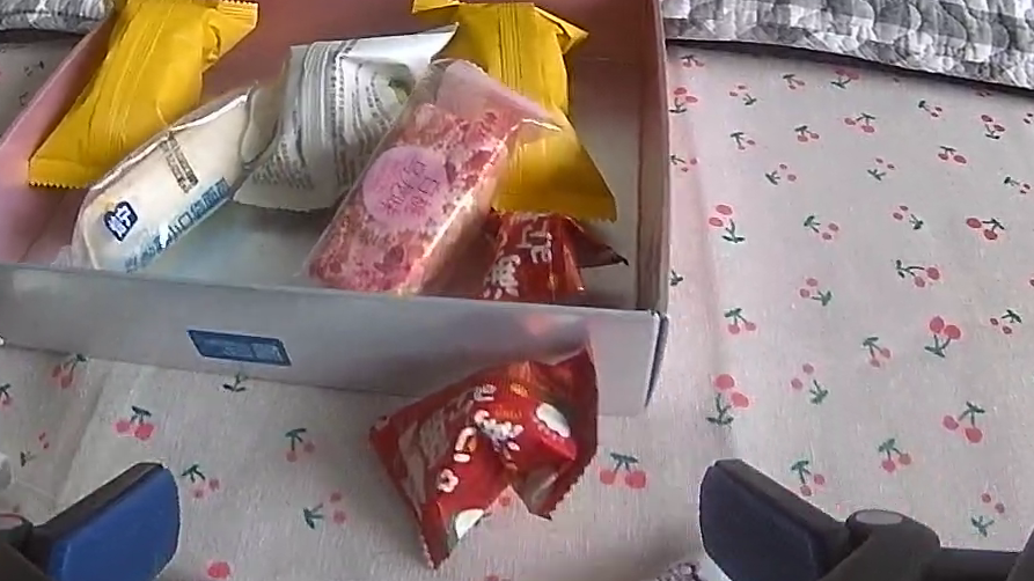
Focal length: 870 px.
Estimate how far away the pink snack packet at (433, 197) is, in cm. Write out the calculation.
Actual span: about 4.1 cm
Endpoints: (372, 158), (481, 227)
Span in the image = sqrt((481 - 372)^2 + (227 - 158)^2) = 129 px
Distance from the camera = focal length * actual span / span in the image = 870 * 4.1 / 129 = 27.7 cm
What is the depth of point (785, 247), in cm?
29.9
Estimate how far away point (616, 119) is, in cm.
35.6
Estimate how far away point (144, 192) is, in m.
0.298
